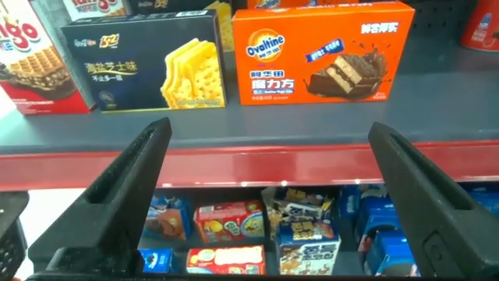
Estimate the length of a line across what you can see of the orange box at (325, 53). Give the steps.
Physical size ≈ 17.5 cm
Opposite edges: (235, 58), (402, 50)
Size in the image = sqrt((402 - 235)^2 + (58 - 50)^2) = 167 px
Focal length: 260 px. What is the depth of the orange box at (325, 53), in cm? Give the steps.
Depth = focal length * physical size / size in the image = 260 * 17.5 / 167 = 27.2 cm
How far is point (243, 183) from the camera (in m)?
0.269
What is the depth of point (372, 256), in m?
0.508
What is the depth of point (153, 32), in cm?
26.0
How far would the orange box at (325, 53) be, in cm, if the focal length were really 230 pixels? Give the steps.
Depth = focal length * physical size / size in the image = 230 * 17.5 / 167 = 24.1 cm
